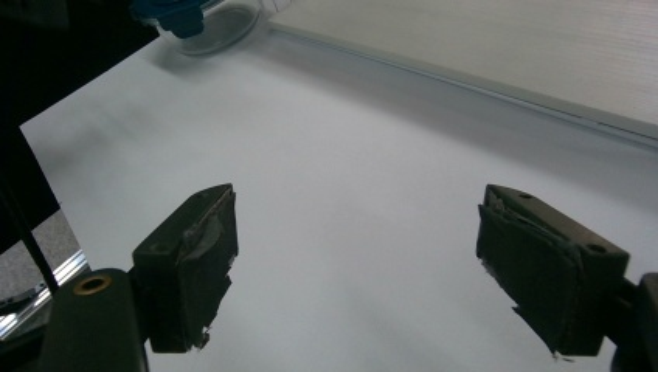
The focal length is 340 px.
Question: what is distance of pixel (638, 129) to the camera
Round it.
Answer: 0.20 m

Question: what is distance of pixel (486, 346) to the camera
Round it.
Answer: 0.16 m

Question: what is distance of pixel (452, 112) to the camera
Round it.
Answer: 0.25 m

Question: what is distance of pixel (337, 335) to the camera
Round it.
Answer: 0.18 m

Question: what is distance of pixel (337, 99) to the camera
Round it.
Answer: 0.30 m

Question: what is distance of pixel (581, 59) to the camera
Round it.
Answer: 0.23 m

